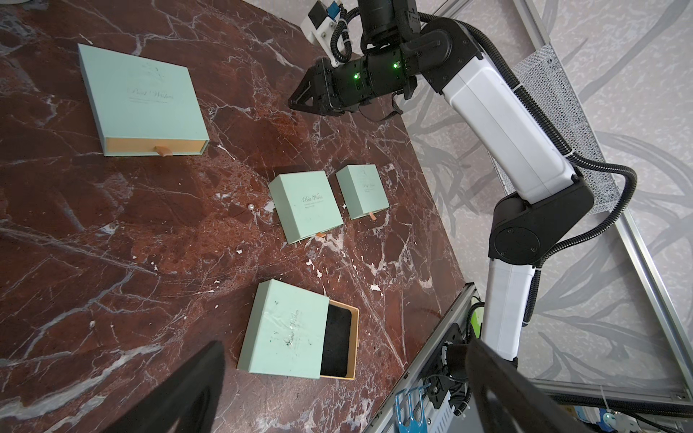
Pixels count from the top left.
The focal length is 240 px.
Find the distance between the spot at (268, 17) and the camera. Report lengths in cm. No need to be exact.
Depth: 48 centimetres.
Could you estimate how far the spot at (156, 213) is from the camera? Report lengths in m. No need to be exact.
The spot at (156, 213) sits about 0.26 metres away.
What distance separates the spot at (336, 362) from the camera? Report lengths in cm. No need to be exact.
That's 33 centimetres.
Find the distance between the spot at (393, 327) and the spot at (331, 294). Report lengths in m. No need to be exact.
roughly 0.16 metres
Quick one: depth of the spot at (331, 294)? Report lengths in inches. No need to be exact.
The spot at (331, 294) sits about 15 inches away.
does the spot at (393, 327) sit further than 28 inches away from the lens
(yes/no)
No.
